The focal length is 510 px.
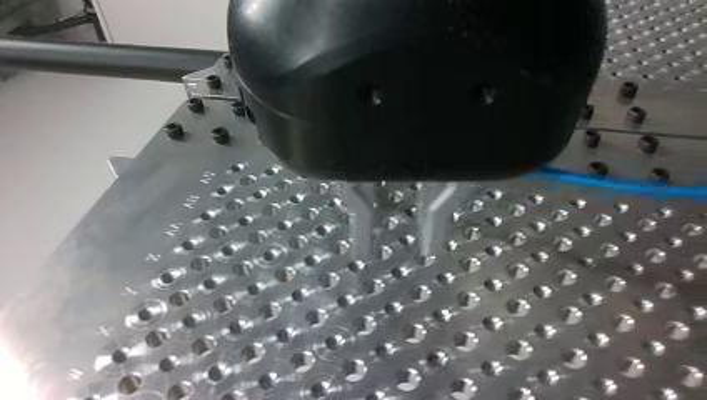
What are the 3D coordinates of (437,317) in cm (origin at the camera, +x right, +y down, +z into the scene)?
(3.2, 4.3, 20.5)

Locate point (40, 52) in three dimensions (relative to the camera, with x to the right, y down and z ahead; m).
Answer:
(-0.292, -0.146, 0.468)

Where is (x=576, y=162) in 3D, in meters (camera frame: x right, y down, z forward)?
(0.119, -0.026, 0.277)

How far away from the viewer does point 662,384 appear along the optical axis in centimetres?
18.2

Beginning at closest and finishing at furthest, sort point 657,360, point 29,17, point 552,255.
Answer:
point 657,360 → point 552,255 → point 29,17

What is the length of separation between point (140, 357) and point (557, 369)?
0.515 ft

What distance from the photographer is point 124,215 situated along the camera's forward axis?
255 millimetres

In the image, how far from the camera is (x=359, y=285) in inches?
8.60

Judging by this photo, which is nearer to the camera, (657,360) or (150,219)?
(657,360)

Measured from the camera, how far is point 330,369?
0.189 metres

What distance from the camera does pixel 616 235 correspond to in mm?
236

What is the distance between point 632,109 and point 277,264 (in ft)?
0.762

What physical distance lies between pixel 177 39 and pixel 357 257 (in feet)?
5.473

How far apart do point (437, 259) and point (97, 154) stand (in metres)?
1.470

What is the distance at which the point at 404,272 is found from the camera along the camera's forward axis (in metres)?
0.223

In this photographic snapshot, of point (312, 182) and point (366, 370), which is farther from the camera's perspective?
point (312, 182)

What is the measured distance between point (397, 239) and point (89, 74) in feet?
1.244

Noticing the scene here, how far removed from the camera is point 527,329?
0.200 metres

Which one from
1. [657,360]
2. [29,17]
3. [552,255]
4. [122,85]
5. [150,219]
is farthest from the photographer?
[29,17]

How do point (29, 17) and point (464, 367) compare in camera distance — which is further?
point (29, 17)

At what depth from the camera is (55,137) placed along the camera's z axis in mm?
1526

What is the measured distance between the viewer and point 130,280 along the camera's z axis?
0.734ft

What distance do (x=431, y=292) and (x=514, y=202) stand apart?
73 mm
